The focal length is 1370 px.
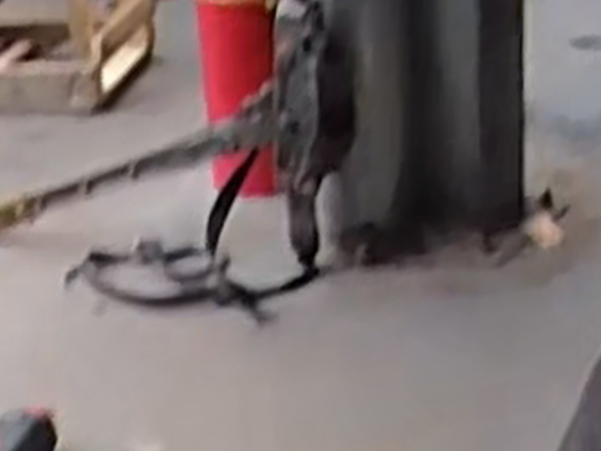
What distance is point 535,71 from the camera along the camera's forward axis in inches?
79.74

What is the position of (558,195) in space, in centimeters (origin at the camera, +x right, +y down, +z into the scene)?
(32.0, -3.7, 168.4)

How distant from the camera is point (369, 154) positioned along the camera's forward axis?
1.514 metres

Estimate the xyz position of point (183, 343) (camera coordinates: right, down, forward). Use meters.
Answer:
(-0.120, 0.121, 1.410)

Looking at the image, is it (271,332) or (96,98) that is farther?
(96,98)

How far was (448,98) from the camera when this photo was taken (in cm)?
154.9

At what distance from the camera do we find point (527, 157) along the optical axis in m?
1.720

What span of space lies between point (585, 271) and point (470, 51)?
28.2cm

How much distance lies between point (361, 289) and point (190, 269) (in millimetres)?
197

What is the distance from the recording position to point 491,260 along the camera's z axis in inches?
60.51

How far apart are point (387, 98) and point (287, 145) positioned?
0.145 meters

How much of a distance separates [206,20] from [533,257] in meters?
0.482

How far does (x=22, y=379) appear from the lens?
1.350 metres

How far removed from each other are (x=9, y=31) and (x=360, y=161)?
0.995m

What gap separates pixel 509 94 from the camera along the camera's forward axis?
1.613 m

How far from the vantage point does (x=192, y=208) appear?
1656 millimetres

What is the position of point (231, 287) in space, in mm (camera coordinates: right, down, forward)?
(-75, 68, 1495)

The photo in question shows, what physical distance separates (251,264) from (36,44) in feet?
2.983

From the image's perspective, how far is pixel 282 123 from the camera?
1457 mm
